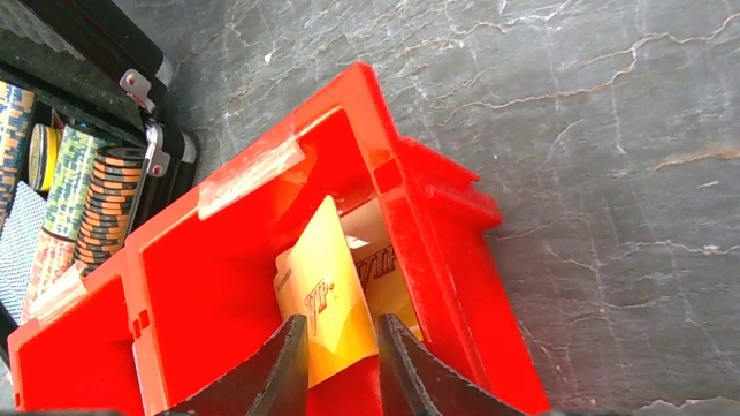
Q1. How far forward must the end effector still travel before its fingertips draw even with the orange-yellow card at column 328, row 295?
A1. That'd be 0.8 inches.

